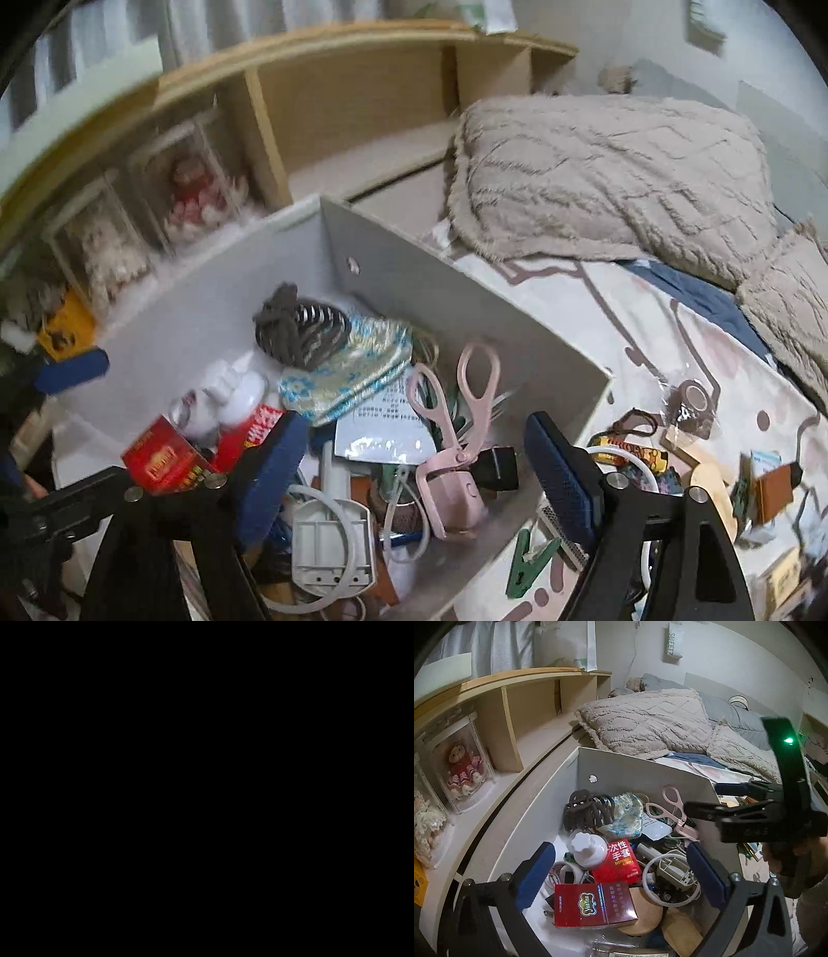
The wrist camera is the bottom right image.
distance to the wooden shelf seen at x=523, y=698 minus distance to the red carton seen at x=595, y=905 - 38.9 cm
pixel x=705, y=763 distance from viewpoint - 53.0 cm
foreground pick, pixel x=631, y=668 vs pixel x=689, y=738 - pixel x=689, y=738
